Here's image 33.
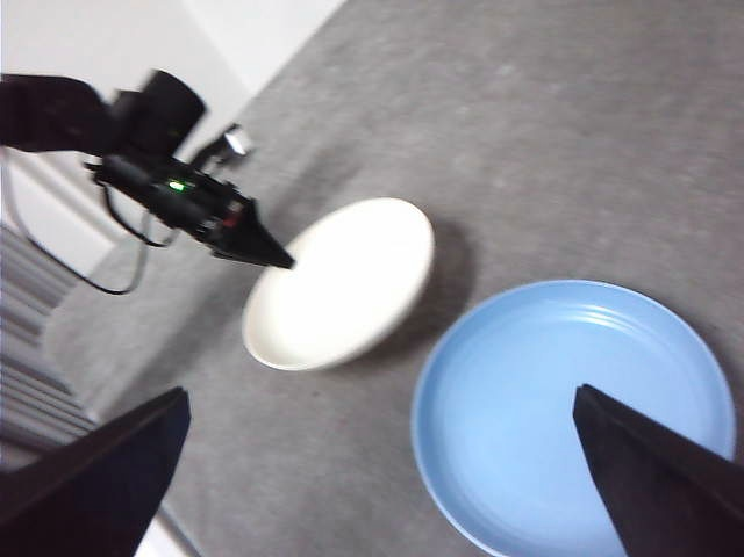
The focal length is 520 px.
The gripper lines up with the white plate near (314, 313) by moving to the left.
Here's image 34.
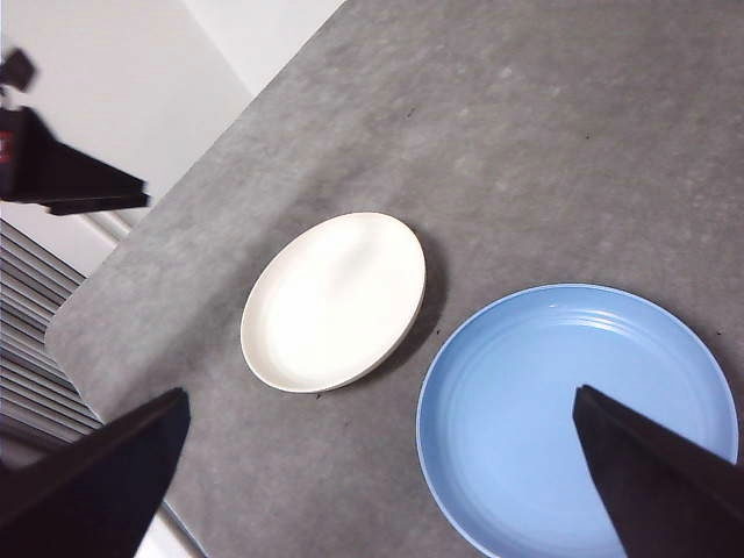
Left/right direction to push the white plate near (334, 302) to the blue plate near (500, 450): right.
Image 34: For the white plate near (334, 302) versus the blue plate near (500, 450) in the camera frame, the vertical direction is up.
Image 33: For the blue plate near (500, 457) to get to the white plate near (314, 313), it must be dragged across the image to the left.
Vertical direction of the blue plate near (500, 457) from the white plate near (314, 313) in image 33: down
